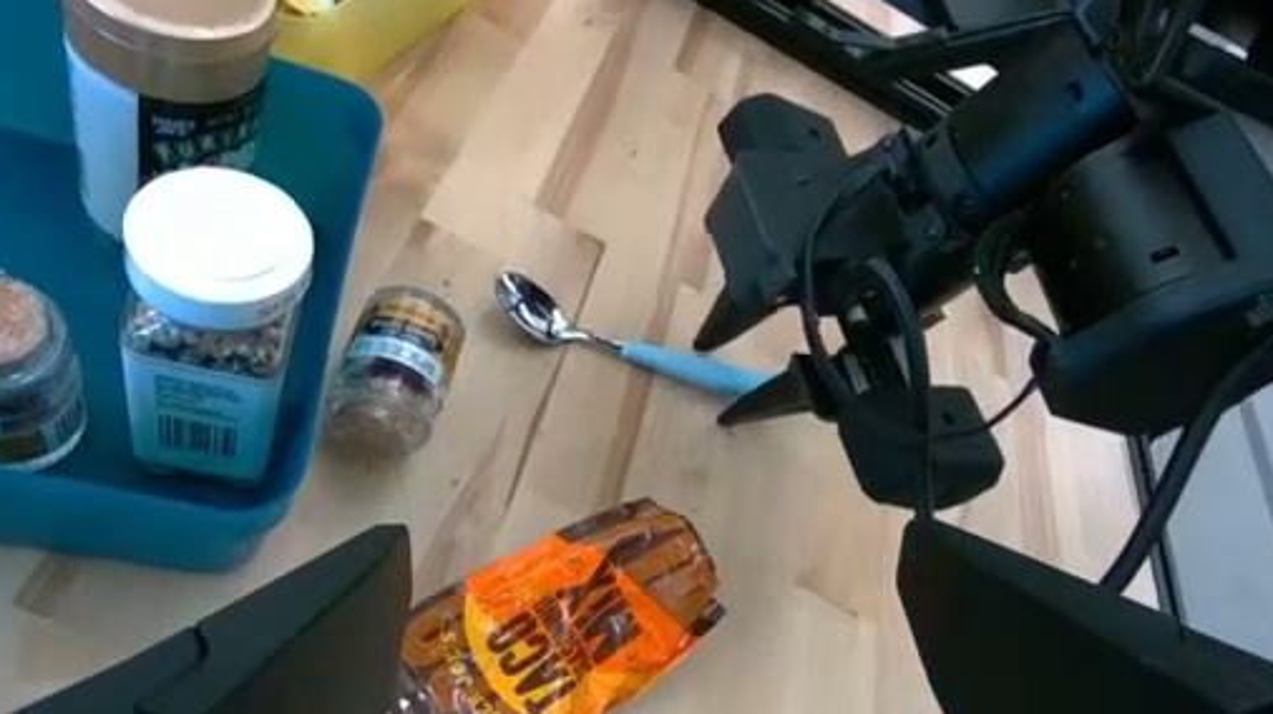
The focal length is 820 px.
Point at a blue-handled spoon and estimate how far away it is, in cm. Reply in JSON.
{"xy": [529, 302], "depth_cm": 36.5}
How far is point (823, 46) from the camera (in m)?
0.60
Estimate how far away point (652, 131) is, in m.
0.49
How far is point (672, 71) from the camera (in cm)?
52.9
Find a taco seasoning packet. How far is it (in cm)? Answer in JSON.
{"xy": [562, 629], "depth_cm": 28.5}
